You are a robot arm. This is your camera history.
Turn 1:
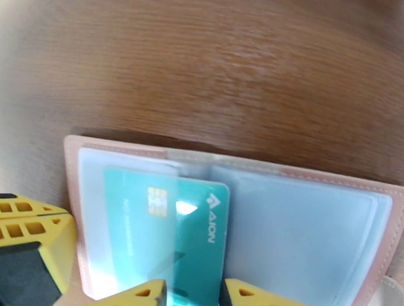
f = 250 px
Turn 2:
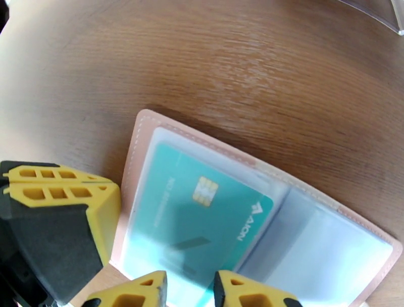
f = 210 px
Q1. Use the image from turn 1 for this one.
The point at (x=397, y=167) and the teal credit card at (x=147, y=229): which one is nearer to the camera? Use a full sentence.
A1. Between the point at (x=397, y=167) and the teal credit card at (x=147, y=229), the lens is nearest to the point at (x=397, y=167).

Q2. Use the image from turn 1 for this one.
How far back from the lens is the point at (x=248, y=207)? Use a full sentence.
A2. Seen from the camera, the point at (x=248, y=207) lies at a depth of 9.0cm.

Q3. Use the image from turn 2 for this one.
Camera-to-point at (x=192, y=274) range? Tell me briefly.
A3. The camera is separated from the point at (x=192, y=274) by 10.4cm.

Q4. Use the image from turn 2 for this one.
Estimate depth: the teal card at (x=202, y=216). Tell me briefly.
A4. The depth of the teal card at (x=202, y=216) is 9.6cm.

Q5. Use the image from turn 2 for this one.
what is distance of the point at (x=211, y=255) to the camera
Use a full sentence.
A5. From where the picture was taken, the point at (x=211, y=255) is about 9.8cm away.

